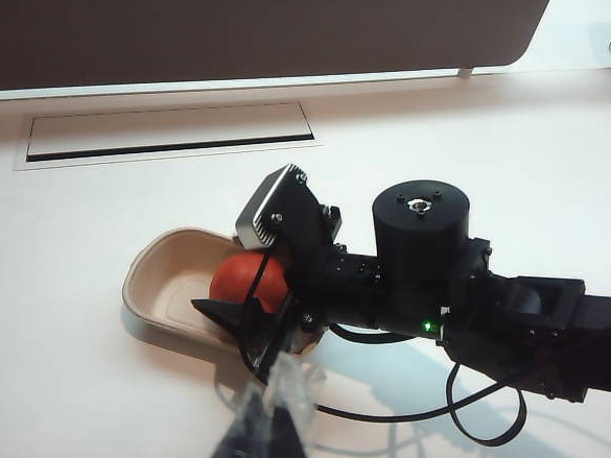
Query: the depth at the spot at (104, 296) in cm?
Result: 48.4
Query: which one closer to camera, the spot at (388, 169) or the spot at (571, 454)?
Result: spot at (571, 454)
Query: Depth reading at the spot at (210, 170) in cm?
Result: 62.5
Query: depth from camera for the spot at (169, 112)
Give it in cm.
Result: 70.3
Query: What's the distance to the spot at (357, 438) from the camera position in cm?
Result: 41.0
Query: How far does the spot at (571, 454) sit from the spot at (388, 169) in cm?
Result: 39.0
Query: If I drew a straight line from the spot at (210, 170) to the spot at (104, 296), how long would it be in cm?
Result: 21.7
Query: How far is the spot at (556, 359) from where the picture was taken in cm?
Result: 28.1
